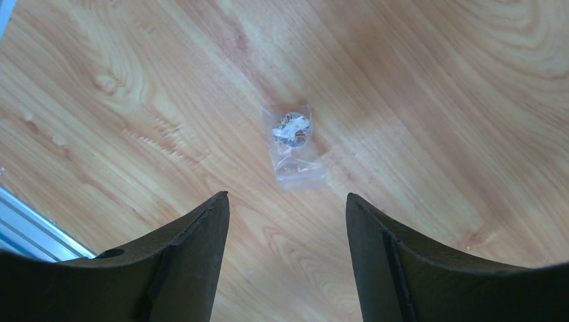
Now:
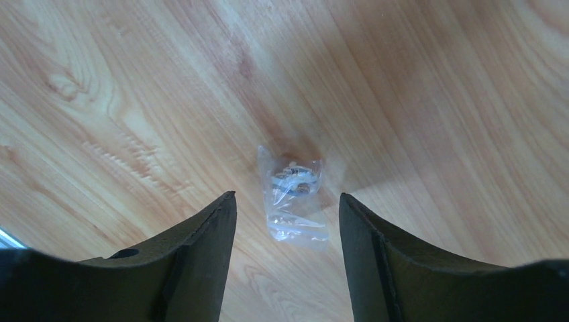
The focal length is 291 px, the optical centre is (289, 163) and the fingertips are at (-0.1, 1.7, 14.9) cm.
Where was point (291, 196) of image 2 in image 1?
[292, 147]
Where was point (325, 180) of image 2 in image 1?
[317, 126]
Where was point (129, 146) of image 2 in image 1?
[158, 127]
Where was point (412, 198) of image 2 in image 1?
[392, 133]
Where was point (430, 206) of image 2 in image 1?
[408, 136]
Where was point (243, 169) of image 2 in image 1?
[249, 130]
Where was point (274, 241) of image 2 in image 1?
[283, 194]
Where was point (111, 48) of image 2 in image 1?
[141, 46]
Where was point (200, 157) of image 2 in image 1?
[215, 126]
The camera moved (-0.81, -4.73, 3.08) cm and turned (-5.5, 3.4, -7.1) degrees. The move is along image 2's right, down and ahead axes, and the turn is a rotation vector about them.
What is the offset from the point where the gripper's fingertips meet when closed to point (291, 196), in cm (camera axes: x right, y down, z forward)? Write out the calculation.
Match in image 1: (292, 147)
Lens distortion: small
Without the rotation = (292, 147) rotated by (5.5, -3.4, 7.1) degrees = (278, 118)
Disparity in y = 118 - 196 = -78 px
Pixels from centre = 118 - 163 = -45 px
Depth = (focal length * move down - pixels from centre * move ahead) / disparity = (291 * (-4.73) - (-45) * 3.08) / (-78) = (-1376.43 - (-138.6)) / (-78) = -1237.83 / (-78) = 15.9 cm
Right of the camera = (x - centre x) * depth / focal length = (291 - 289) * 15.9 / 291 = 0.1 cm
Down from the camera = (y - centre y) * depth / focal length = (196 - 163) * 15.9 / 291 = 1.8 cm
From the fingertips = (right, down, depth) - fingertips = (0.1, 1.8, 15.9) - (-0.1, 1.7, 14.9) = (0.2, 0.1, 1.0) cm
Would closing now pinch that exact spot? maybe
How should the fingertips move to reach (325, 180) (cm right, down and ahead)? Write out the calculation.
Match in image 1: (317, 126)
Lens distortion: small
Without the rotation = (317, 126) rotated by (5.5, -3.4, 7.1) degrees = (306, 100)
Disparity in y = 100 - 180 = -80 px
Pixels from centre = 100 - 163 = -63 px
Depth = (focal length * move down - pixels from centre * move ahead) / disparity = (291 * (-4.73) - (-63) * 3.08) / (-80) = (-1376.43 - (-194.04)) / (-80) = -1182.39 / (-80) = 14.8 cm
Right of the camera = (x - centre x) * depth / focal length = (325 - 289) * 14.8 / 291 = 1.8 cm
Down from the camera = (y - centre y) * depth / focal length = (180 - 163) * 14.8 / 291 = 0.9 cm
From the fingertips = (right, down, depth) - fingertips = (1.8, 0.9, 14.8) - (-0.1, 1.7, 14.9) = (1.9, -0.8, -0.1) cm
Would closing now pinch that exact spot? maybe
